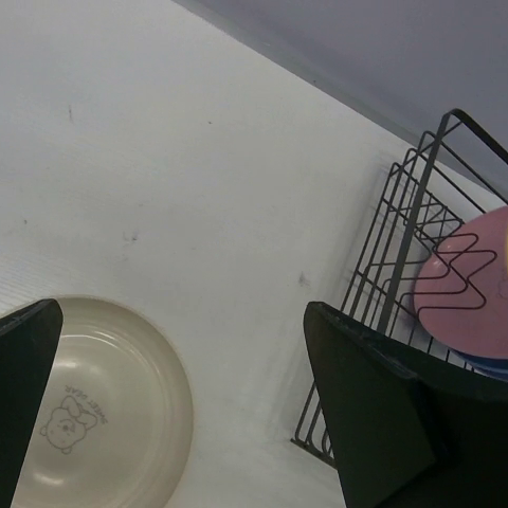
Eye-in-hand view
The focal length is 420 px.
Q: Which side border of the image, left or right, has more space between it and the bear?
A: Right
Q: Should the operator aim the camera further right or left to push the bear out of the frame sooner?
A: Right
Q: A card covers exactly one half of the image, right or left. Which half must it be if the pink plate at (478, 318) is hidden?
A: Right
